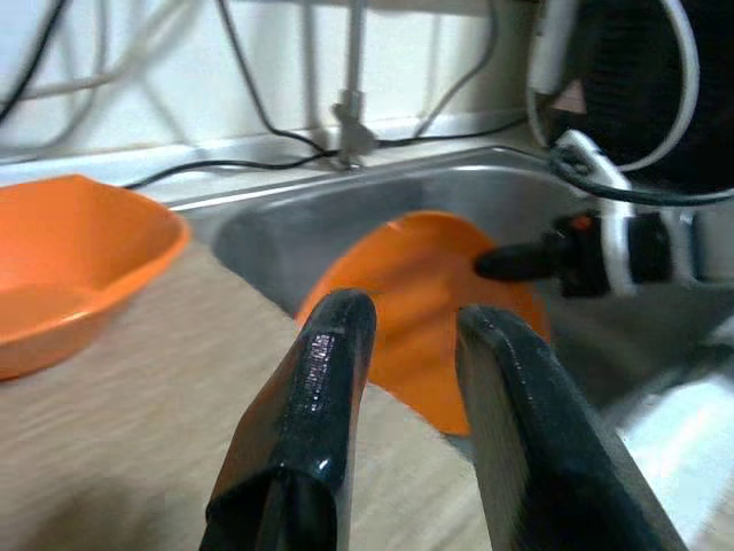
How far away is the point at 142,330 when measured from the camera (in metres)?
0.263

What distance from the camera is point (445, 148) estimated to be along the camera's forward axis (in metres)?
0.639

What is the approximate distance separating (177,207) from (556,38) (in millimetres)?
532

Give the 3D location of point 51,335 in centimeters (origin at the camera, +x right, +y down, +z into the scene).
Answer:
(-14.0, 2.6, 20.1)

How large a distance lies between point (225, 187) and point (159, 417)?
0.311 metres

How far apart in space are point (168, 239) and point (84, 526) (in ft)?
0.523

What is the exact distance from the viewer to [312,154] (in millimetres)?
563

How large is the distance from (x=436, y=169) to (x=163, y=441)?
1.550 feet

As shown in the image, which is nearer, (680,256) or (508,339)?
(508,339)

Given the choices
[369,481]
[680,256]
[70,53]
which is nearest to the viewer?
[369,481]

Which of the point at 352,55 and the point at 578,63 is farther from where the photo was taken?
the point at 578,63

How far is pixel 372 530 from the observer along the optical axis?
168mm

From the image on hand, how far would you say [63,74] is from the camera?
0.391 meters

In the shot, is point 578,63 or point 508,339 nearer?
point 508,339

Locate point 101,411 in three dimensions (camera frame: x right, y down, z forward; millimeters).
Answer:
(-124, 62, 212)

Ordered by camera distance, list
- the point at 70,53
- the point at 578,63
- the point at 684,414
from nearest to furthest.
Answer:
the point at 684,414
the point at 70,53
the point at 578,63

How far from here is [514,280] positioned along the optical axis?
0.352 meters

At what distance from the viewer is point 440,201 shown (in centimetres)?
60.5

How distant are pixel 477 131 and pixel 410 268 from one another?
421 mm

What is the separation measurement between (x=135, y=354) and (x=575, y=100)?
0.603m

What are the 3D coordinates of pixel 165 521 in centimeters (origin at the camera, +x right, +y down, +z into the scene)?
(-7.6, 9.0, 17.0)

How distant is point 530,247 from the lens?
0.340m

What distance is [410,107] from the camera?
653 millimetres
